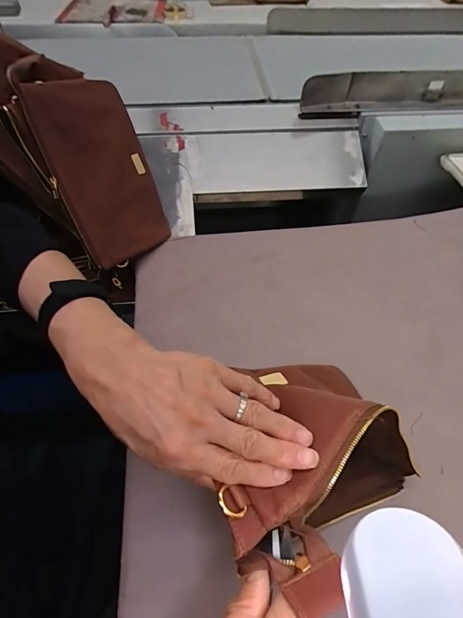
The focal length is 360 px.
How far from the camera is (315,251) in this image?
21.57 inches

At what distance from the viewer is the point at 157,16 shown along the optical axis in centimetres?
123.4

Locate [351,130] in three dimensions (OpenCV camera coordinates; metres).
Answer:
(0.244, -0.362, 0.727)

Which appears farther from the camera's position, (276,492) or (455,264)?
(455,264)

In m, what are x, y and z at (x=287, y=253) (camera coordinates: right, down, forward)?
(0.086, -0.085, 0.555)

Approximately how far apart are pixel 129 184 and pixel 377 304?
0.40 metres

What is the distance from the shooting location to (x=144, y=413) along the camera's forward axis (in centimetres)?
24.4

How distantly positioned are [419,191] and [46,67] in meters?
0.71

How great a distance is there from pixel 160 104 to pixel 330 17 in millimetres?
564

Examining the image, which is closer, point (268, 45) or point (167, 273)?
point (167, 273)

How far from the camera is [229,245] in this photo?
1.886 feet

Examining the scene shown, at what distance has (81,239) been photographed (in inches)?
19.67

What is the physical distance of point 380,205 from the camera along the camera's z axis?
2.638 feet

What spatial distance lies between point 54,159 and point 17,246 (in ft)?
0.58

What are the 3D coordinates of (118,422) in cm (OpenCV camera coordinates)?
(-7.9, 7.9, 25.1)

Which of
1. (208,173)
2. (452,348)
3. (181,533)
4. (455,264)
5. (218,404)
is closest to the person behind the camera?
(218,404)

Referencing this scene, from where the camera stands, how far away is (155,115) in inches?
27.48

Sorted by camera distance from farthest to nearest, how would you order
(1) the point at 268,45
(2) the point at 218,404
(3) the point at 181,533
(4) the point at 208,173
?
1. (1) the point at 268,45
2. (4) the point at 208,173
3. (3) the point at 181,533
4. (2) the point at 218,404

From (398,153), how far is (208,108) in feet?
1.26

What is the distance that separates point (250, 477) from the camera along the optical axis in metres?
0.25

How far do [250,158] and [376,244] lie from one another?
12.04 inches

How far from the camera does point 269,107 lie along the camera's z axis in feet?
2.37

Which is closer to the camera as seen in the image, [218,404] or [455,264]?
[218,404]
